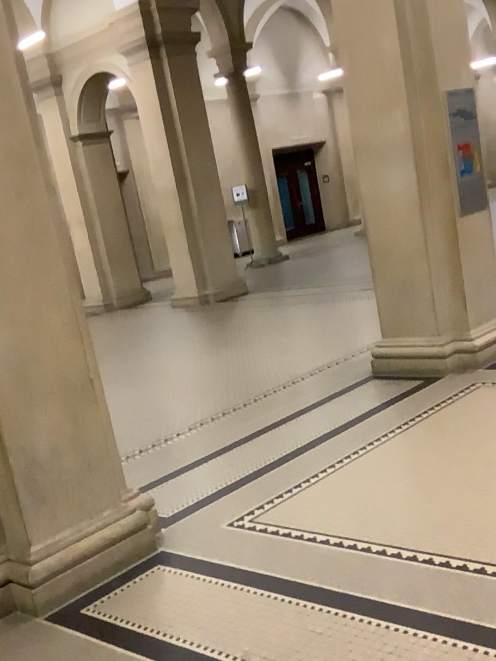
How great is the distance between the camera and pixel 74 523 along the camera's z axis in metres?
4.09

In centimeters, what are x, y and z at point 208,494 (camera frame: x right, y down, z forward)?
(-22, 91, 477)

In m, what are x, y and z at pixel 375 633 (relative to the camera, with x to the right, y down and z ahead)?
(0.47, 1.11, 3.11)

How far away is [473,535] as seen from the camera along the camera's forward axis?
3764 mm

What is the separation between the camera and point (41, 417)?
157 inches

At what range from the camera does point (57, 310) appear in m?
4.13

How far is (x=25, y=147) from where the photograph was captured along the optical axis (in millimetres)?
3987

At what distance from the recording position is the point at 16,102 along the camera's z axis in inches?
156

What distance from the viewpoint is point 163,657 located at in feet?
10.5

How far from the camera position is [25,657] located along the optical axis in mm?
3408

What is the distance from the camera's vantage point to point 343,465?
16.1 ft

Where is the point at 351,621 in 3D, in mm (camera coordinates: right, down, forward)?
(395, 1106, 3229)
